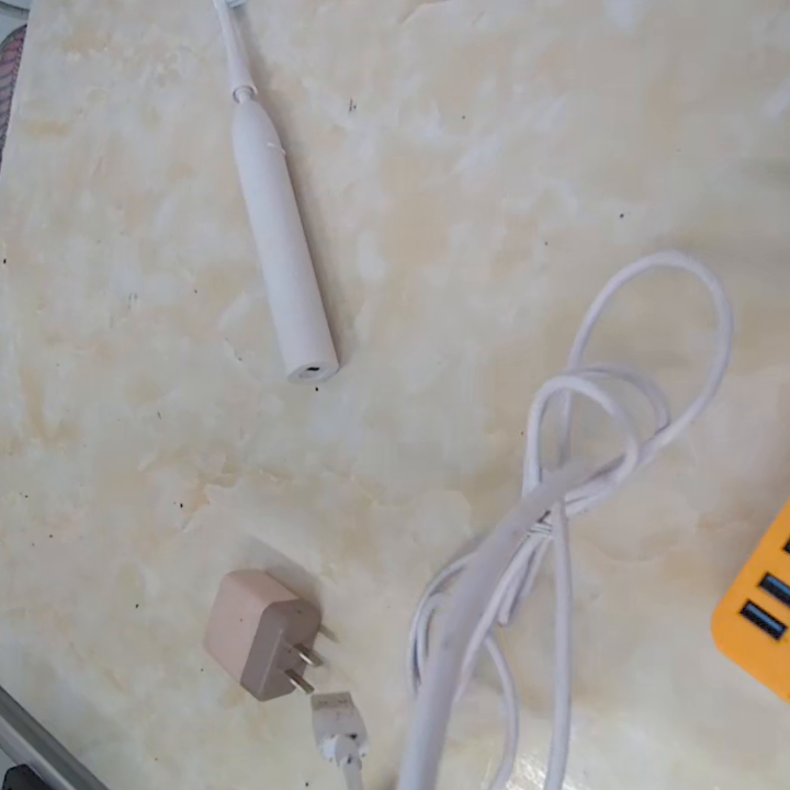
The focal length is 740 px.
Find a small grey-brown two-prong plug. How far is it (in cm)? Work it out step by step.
Location: (261, 624)
Edges: (208, 623), (311, 647)
Span in pixels = √((311 − 208)² + (647 − 623)²) = 106 px
Real span ≈ 5.1 cm
Depth = focal length × real span ÷ span in pixels = 740 × 5.1 ÷ 106 = 35.6 cm
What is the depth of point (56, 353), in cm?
46.9
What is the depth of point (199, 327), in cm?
39.8
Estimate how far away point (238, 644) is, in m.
0.337
